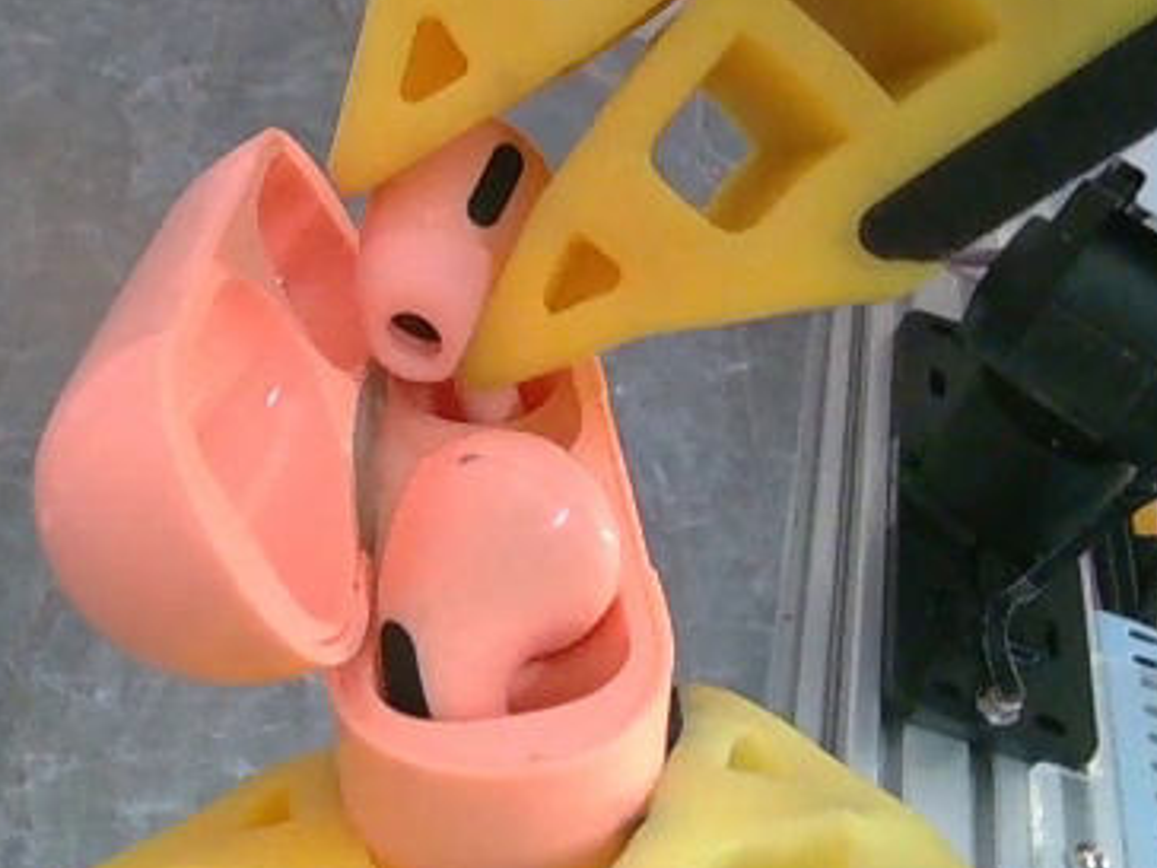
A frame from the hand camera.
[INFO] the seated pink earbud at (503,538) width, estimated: 1.4 cm
